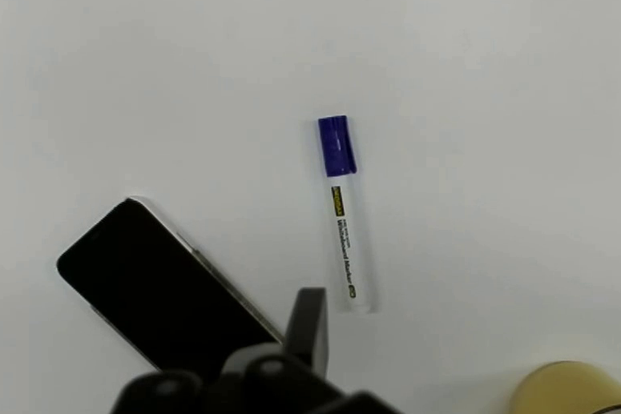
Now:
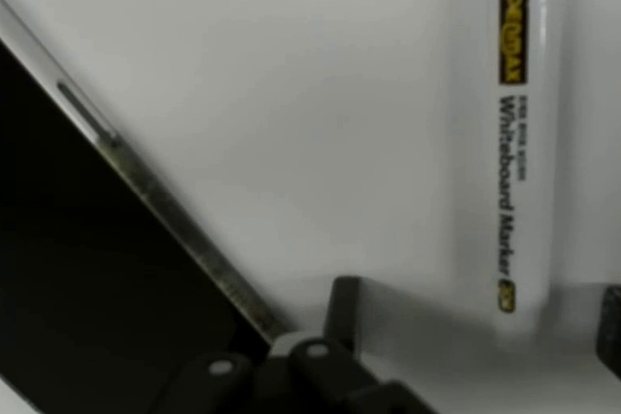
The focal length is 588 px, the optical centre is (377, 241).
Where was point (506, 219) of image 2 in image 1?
[346, 262]
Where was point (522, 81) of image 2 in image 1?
[343, 214]
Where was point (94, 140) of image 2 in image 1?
[191, 251]
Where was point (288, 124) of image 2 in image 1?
[263, 237]
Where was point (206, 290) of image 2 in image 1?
[235, 305]
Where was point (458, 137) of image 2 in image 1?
[327, 235]
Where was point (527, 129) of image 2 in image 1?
[347, 230]
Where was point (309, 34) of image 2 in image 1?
[268, 205]
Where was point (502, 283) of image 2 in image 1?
[349, 286]
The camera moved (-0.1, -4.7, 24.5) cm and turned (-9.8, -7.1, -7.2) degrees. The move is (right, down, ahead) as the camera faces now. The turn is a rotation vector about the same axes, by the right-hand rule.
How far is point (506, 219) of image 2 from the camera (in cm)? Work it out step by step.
In image 1: (346, 262)
Lens distortion: small
Corrected for the turn = (346, 262) rotated by (9.8, 7.1, 7.2) degrees = (423, 162)
Shift in x = 423 − 506 = -83 px
Pixels from centre = 423 − 377 = 46 px
Depth = (focal length × move right − pixels from centre × move ahead) / shift = (588 × (-0.1) − 46 × 24.5) / (-83) = (-58.8 − 1127) / (-83) = -1185.8 / (-83) = 14.3 cm
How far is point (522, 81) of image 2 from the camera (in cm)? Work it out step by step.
In image 1: (343, 214)
Lens distortion: small
Corrected for the turn = (343, 214) rotated by (9.8, 7.1, 7.2) degrees = (426, 112)
Shift in x = 426 − 522 = -96 px
Pixels from centre = 426 − 377 = 49 px
Depth = (focal length × move right − pixels from centre × move ahead) / shift = (588 × (-0.1) − 49 × 24.5) / (-96) = (-58.8 − 1200.5) / (-96) = -1259.3 / (-96) = 13.1 cm
